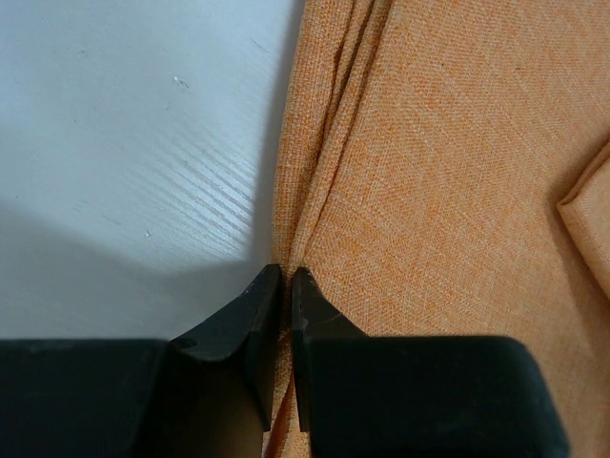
the surface at x=141, y=95 camera depth ... 124 mm
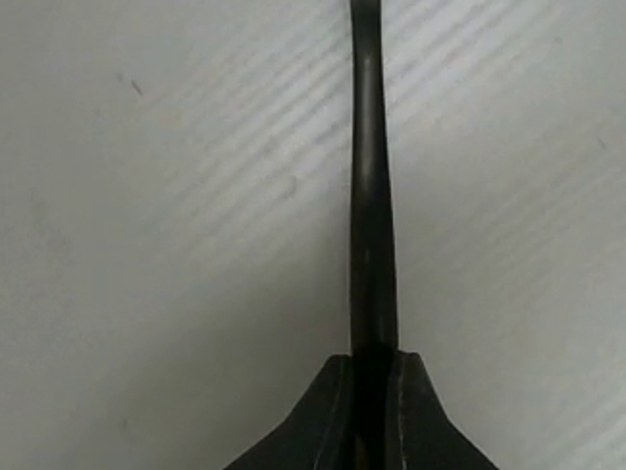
the surface at x=145, y=178 camera depth ... 164 mm
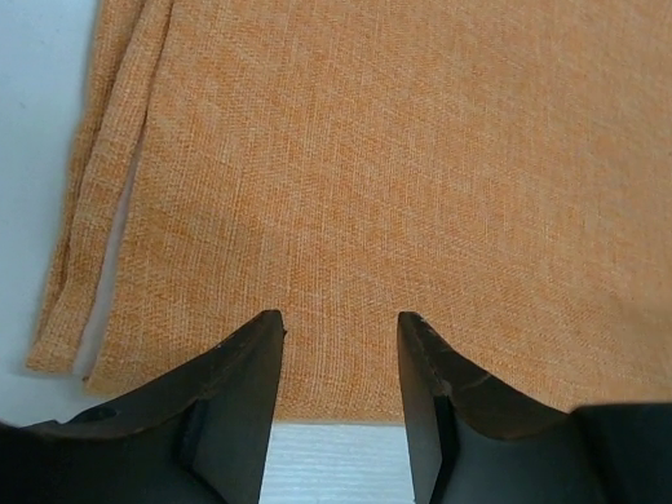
the surface at x=668, y=472 camera depth ... 30 mm
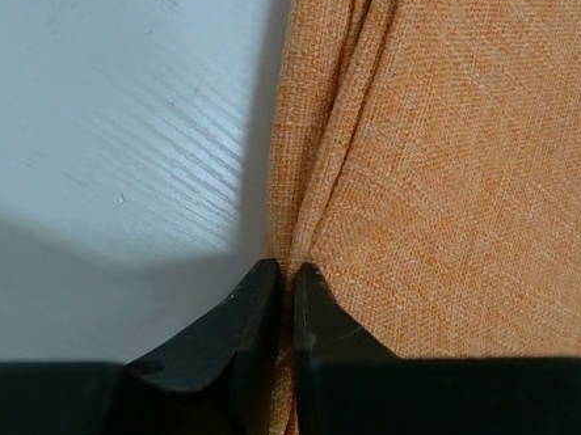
the surface at x=196, y=15 camera depth ... 142 mm
